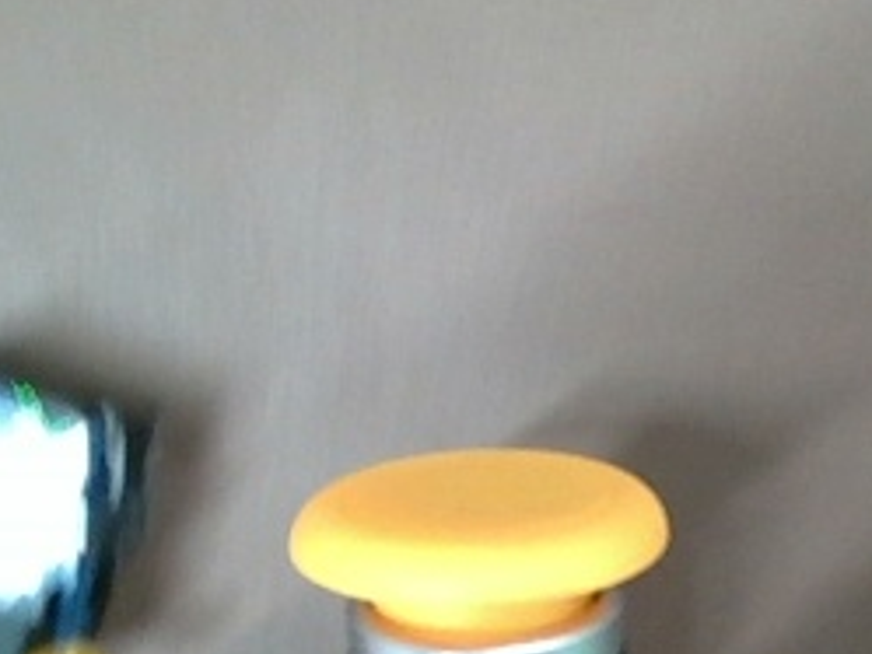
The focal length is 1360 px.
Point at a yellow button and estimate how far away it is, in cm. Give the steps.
Pixel: (467, 543)
Edge pixels: (292, 547), (663, 547)
Span in the image = 663 - 292 = 371 px
True span ~ 3.7 cm
Depth = focal length * true span / span in the image = 1360 * 3.7 / 371 = 13.6 cm
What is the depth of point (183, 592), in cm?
20.2
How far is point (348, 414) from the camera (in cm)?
19.7
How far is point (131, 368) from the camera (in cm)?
19.9
